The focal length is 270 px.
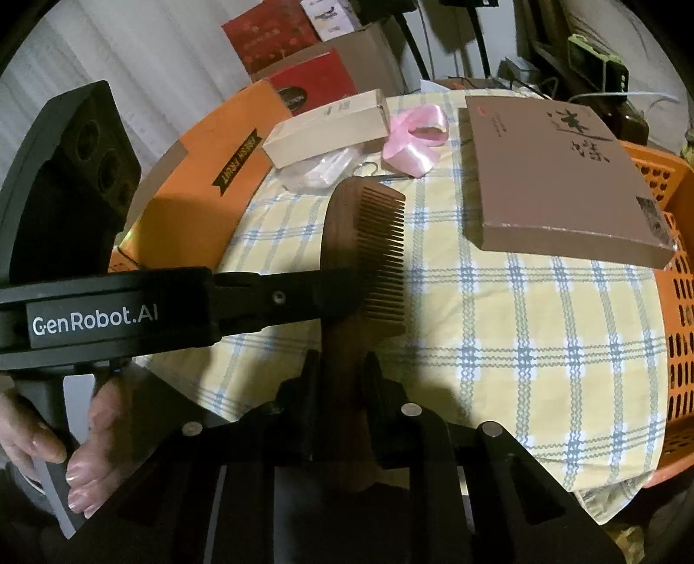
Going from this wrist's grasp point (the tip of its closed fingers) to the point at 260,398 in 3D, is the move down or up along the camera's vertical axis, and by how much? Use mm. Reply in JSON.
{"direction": "down", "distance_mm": 29}

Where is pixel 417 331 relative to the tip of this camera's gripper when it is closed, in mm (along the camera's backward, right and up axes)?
(-2, 39, 14)

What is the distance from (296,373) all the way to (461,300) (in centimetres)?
9.9

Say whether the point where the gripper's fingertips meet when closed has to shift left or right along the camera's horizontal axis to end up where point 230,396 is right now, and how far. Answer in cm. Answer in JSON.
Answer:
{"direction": "left", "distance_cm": 7.3}

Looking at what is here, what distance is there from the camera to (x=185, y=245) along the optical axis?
195 millimetres

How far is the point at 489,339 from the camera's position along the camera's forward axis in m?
0.114

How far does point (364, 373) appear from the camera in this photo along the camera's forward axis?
0.100 meters

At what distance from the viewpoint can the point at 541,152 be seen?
12.8cm

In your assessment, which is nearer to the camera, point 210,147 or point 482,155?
point 482,155

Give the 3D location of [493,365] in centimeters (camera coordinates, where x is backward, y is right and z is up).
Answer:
(-10.7, 7.2, -3.7)

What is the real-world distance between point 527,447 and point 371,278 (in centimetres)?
10.9

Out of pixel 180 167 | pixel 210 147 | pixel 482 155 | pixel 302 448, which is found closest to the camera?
pixel 302 448

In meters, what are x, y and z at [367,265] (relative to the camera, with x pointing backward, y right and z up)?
(-0.123, 0.013, 0.010)

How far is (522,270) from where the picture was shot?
0.402 feet

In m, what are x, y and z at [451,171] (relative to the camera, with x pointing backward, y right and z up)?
(-0.179, 0.086, 0.090)

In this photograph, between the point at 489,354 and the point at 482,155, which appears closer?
the point at 489,354

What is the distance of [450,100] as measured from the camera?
238 mm

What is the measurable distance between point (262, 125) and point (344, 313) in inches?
10.65

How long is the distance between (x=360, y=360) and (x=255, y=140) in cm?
26.4

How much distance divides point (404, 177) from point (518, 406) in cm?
17.5

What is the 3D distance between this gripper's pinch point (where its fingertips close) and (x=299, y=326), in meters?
0.044

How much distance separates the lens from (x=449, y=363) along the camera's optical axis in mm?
116

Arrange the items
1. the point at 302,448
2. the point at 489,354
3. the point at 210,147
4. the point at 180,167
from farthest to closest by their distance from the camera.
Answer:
1. the point at 210,147
2. the point at 180,167
3. the point at 489,354
4. the point at 302,448

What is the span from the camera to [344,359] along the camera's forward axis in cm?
10.4

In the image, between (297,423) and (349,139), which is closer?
(297,423)

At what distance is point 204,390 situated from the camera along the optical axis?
0.164 metres

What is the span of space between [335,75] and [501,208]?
0.589 metres
